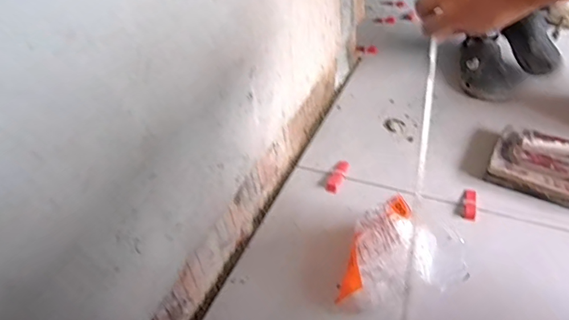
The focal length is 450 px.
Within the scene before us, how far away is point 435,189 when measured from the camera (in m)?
0.855

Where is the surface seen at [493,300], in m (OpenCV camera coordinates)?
(0.369, 0.247, 0.762)

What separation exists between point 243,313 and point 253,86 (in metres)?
0.356

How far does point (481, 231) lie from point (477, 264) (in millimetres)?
60

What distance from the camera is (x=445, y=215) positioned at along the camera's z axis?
81.3cm

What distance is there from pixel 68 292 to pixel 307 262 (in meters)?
0.391

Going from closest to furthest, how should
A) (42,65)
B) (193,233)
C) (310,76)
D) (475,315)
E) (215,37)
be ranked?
(42,65), (215,37), (193,233), (475,315), (310,76)

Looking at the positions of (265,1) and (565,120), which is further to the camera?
(565,120)

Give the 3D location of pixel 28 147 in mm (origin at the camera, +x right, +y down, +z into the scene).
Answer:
(-206, -12, 402)

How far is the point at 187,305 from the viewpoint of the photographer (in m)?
0.724

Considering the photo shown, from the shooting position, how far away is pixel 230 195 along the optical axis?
73.1 centimetres

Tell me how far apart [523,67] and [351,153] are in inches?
19.78

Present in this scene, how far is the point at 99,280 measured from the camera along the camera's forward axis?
1.691 ft

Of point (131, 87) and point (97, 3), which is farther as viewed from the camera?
point (131, 87)

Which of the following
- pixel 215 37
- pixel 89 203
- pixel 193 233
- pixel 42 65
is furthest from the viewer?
pixel 193 233

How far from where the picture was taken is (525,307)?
0.751 meters

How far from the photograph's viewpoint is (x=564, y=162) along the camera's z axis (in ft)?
2.634

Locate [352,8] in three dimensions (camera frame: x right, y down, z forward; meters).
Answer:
(0.168, -0.371, 1.065)

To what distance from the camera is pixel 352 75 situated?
3.928 feet

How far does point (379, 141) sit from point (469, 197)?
0.239 m

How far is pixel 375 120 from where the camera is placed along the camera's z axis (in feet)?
3.409

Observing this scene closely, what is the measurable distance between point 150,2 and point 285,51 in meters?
0.329

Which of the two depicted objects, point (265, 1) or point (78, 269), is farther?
point (265, 1)
